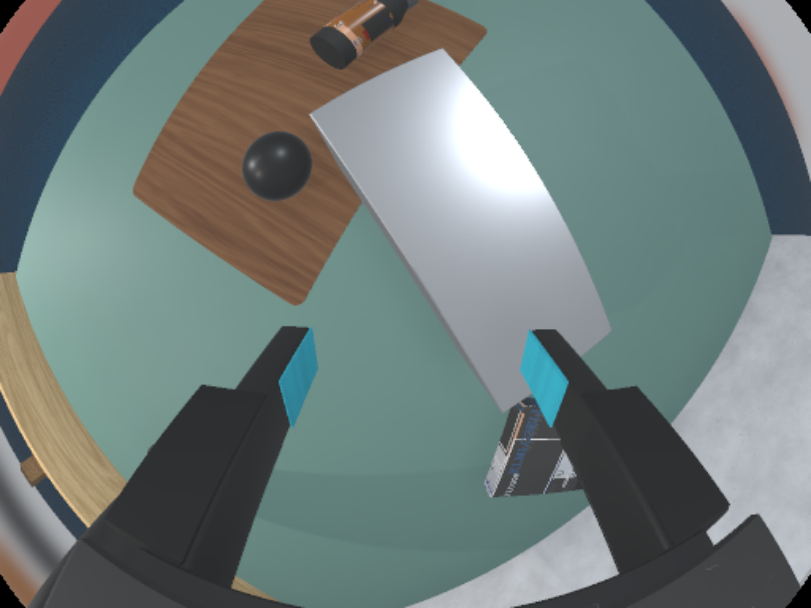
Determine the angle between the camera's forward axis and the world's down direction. 8 deg
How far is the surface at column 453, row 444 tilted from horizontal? 0 deg
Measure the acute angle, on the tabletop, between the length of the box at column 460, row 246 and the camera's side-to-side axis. 57 deg
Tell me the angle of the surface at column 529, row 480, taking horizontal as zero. 0 deg
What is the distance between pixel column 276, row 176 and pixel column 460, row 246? 14 centimeters
